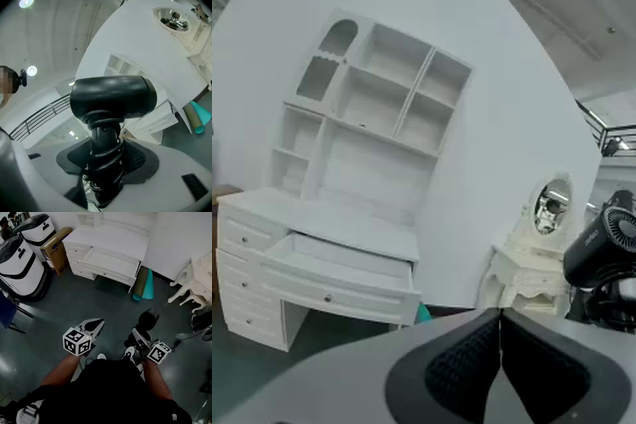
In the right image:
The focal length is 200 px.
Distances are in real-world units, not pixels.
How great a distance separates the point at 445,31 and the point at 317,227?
1.560 metres

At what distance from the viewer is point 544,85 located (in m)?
1.394

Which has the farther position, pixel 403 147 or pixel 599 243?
pixel 403 147

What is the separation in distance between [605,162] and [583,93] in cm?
241.7

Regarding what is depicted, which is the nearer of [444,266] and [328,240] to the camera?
[328,240]

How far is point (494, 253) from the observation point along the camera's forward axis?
1.664 metres

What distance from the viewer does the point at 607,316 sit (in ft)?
0.449

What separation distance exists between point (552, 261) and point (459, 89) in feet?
5.444

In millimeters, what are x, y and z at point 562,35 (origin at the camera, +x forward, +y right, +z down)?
(3442, 3237, -4919)

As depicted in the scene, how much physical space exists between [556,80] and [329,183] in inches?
83.03

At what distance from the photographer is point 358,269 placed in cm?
97.3

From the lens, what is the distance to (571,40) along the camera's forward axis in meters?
3.450

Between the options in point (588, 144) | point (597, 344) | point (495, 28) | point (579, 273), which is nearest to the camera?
point (597, 344)

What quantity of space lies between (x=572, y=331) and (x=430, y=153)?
3.979 ft

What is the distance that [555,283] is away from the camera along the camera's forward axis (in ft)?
4.228

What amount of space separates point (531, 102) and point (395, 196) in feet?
4.441

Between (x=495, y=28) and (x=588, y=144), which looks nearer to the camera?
(x=495, y=28)

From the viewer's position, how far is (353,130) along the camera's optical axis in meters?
1.369

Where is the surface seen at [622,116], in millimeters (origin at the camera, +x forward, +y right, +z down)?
(3877, 5926, -3189)

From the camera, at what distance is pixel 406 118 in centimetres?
137.2

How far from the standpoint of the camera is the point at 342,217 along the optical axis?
122.7 centimetres

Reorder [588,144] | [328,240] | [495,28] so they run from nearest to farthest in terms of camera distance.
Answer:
[328,240] < [495,28] < [588,144]

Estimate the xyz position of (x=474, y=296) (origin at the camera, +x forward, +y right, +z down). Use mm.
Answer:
(1728, 423, 786)
